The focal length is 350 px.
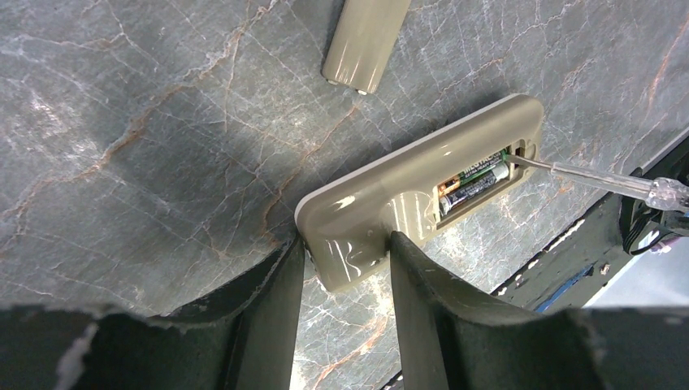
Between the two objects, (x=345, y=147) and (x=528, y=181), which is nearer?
(x=345, y=147)

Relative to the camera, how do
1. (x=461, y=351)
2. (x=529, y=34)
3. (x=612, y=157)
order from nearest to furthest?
1. (x=461, y=351)
2. (x=529, y=34)
3. (x=612, y=157)

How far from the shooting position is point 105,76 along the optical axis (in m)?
0.10

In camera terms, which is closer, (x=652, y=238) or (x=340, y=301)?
(x=340, y=301)

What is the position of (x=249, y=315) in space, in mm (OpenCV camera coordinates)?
(-20, 23, 68)

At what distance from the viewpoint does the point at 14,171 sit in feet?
0.32

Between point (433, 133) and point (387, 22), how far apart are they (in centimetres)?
5.1

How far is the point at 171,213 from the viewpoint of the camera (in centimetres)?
12.2

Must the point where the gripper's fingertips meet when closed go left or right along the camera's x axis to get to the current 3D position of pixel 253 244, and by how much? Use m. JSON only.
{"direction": "left", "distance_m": 0.037}

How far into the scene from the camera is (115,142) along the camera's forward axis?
0.349 ft

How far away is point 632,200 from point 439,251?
20.9 cm

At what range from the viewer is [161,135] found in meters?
0.11

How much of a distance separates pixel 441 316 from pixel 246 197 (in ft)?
0.30

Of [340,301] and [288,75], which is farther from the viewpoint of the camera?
[340,301]

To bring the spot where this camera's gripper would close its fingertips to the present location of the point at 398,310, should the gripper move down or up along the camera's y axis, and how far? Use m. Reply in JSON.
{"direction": "down", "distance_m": 0.019}

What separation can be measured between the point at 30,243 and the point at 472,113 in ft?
0.57

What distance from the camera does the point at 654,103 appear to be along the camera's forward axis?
0.27 metres

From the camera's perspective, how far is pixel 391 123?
6.04 inches

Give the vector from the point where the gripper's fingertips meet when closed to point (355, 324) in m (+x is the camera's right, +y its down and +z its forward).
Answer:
(0.005, 0.051, 0.041)

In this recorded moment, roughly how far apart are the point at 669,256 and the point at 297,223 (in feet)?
1.66

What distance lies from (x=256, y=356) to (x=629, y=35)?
0.28 m

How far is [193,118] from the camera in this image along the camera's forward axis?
0.375 feet

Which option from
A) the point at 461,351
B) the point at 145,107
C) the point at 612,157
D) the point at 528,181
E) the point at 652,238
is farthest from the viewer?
the point at 652,238

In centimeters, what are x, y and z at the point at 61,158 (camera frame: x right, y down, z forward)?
(-8.4, -1.1, 10.1)

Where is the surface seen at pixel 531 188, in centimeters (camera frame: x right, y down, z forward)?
(11.7, -0.5, 22.6)

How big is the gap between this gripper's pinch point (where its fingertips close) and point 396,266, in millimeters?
36

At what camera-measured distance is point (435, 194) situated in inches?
6.00
